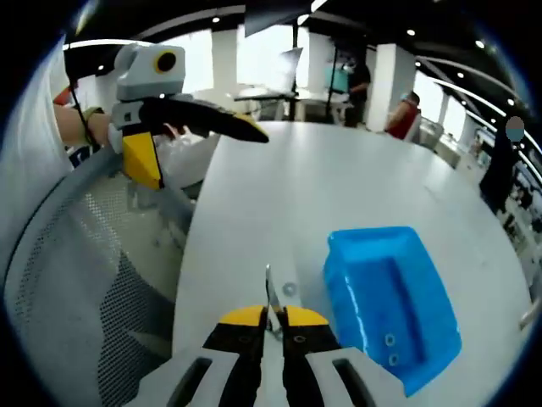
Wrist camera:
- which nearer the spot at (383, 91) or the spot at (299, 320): The spot at (299, 320)
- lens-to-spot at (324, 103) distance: 166.0cm
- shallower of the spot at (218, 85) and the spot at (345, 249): The spot at (345, 249)
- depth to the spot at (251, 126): 16.9cm
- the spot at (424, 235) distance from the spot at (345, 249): 20.6cm
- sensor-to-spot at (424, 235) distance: 24.0cm
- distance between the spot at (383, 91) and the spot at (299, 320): 402.3cm
